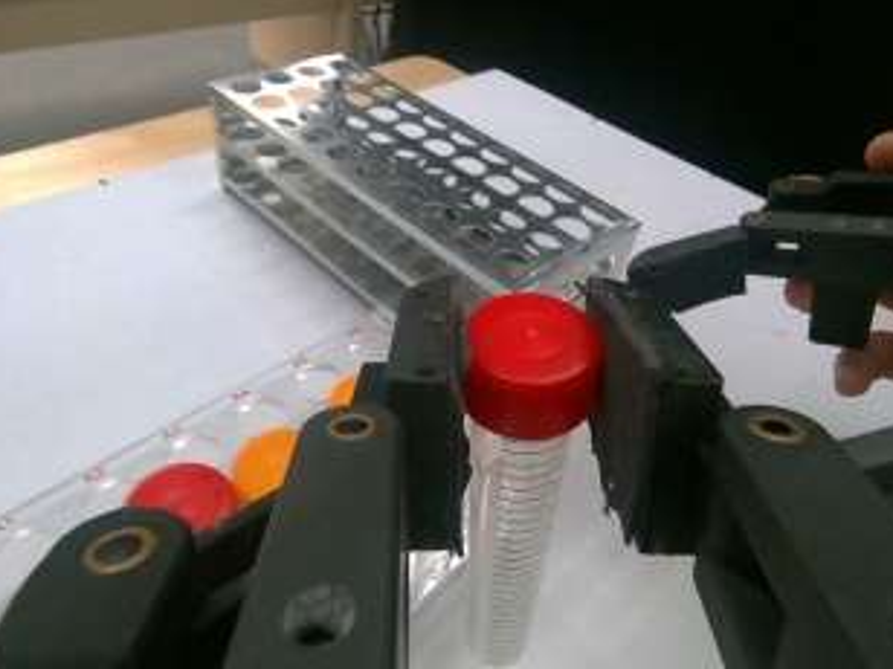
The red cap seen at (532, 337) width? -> approx. 0.02 m
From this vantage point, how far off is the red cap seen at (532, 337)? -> approx. 0.10 m
